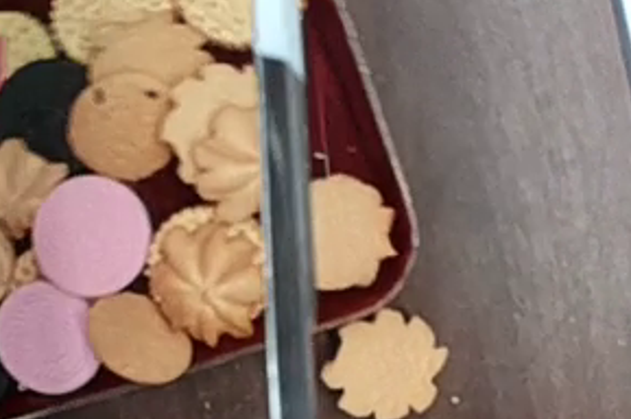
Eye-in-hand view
Bucketing x into two bins where bin 0 is the left half, which does the cookies fall in, column 0 or column 1?
column 0

If you rotated this photo by 180 degrees, would the leaf-shaped biscuit be the higher of the two, compared with the cookies?
yes

If the arm on the image's left takes whichever of the two is further left, which does it take, the cookies or the leaf-shaped biscuit?
the cookies

